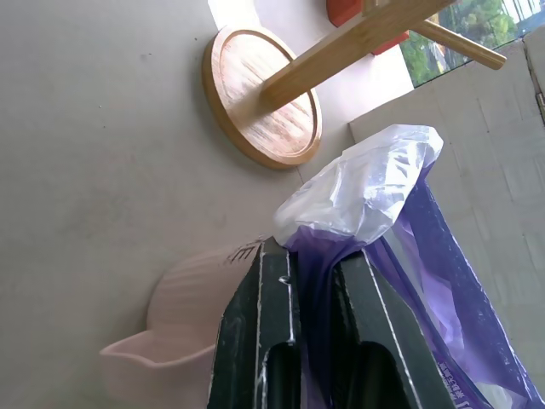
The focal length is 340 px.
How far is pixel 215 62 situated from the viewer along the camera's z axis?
25.9 centimetres

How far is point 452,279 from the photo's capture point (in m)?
0.132

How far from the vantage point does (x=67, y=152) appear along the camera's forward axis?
0.582ft

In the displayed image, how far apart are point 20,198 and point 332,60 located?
219 millimetres

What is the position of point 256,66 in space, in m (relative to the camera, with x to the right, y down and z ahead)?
(-0.010, -0.122, 0.296)

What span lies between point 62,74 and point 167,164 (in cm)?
7.5

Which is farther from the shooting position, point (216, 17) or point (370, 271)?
point (216, 17)

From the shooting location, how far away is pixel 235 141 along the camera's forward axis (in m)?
0.264

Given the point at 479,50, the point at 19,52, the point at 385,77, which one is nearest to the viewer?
the point at 19,52

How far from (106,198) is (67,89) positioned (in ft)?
0.215

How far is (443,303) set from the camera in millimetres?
132

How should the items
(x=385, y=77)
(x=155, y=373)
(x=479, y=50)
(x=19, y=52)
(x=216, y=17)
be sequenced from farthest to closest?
1. (x=385, y=77)
2. (x=216, y=17)
3. (x=479, y=50)
4. (x=19, y=52)
5. (x=155, y=373)

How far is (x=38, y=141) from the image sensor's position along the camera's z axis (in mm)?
169

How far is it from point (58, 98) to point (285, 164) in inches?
6.66

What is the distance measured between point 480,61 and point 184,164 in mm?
214

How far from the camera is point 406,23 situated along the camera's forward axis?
0.218 metres

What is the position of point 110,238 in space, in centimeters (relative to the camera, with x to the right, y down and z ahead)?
(-8.6, 1.8, 18.2)

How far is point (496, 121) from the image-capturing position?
302 millimetres

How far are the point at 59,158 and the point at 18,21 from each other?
77 mm

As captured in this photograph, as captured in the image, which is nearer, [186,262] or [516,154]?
[186,262]

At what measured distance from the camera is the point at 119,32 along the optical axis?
0.712 ft

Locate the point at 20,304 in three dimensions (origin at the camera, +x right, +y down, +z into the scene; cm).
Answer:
(-11.0, 4.5, 14.8)

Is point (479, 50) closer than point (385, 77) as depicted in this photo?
Yes
